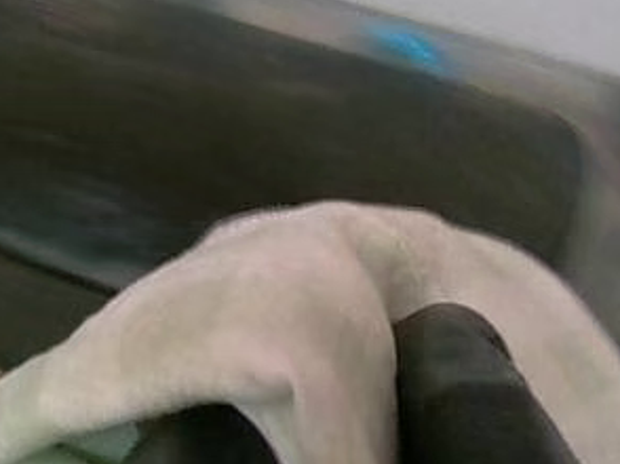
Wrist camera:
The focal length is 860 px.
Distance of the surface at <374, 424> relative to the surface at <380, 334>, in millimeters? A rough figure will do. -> Approx. 10 millimeters.
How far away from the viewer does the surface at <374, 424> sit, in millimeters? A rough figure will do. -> Approx. 69 millimeters.
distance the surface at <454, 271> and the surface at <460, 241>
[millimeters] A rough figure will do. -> Approx. 6 millimeters.
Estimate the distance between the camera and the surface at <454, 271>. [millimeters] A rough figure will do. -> Approx. 116 millimeters.
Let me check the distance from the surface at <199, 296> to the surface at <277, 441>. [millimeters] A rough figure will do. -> Approx. 14 millimeters.
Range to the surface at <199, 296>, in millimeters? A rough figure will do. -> Approx. 72 millimeters.
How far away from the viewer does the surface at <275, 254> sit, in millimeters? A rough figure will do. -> Approx. 75 millimeters.
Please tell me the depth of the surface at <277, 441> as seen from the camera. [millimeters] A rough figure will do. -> Approx. 66 millimeters.
